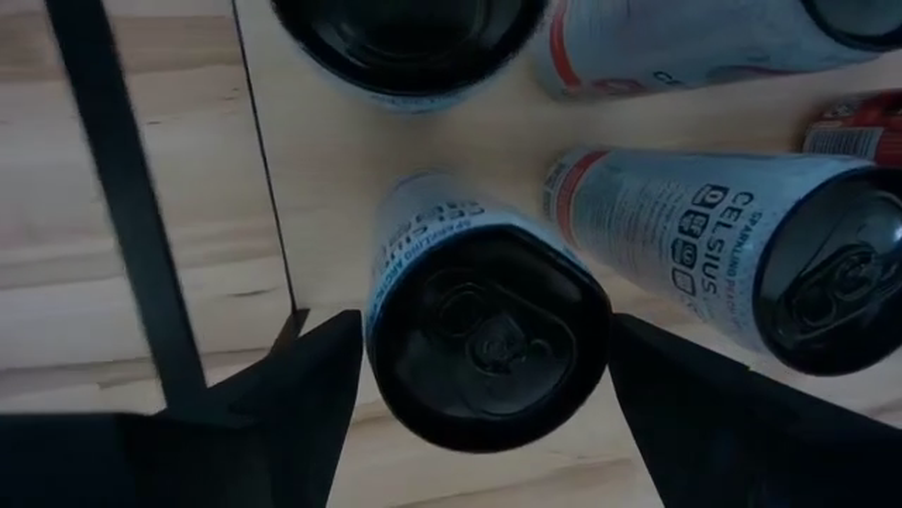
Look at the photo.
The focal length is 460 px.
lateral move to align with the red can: Right 20.5 centimetres.
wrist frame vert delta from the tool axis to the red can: Up 3.8 centimetres.
